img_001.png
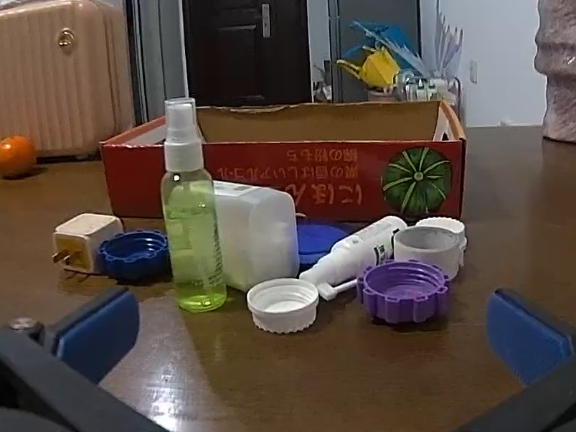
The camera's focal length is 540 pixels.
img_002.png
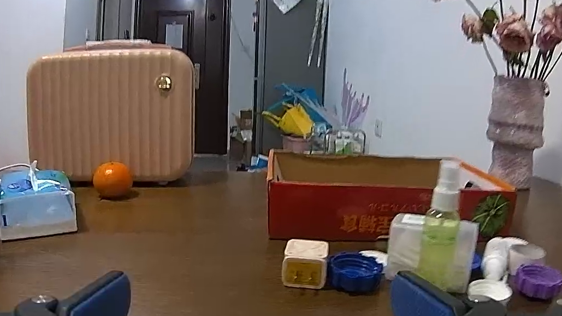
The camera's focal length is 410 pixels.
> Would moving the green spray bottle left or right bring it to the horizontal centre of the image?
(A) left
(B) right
(A)
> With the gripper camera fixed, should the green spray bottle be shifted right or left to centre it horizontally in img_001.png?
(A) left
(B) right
(B)
